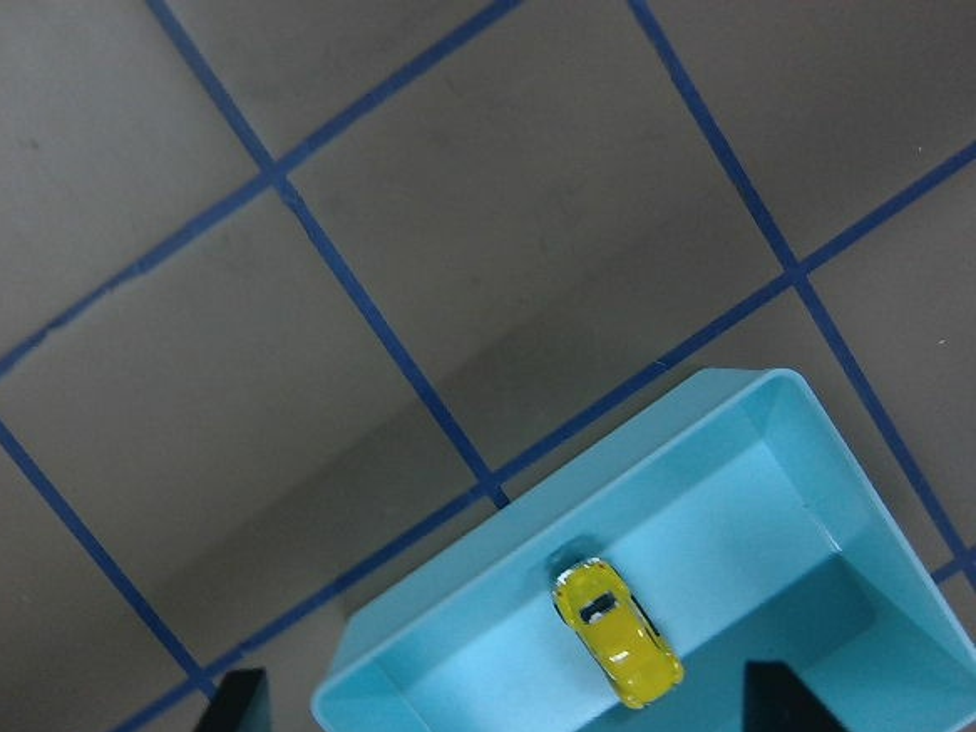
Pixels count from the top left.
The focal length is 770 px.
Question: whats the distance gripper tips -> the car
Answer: About 35 centimetres straight-line.

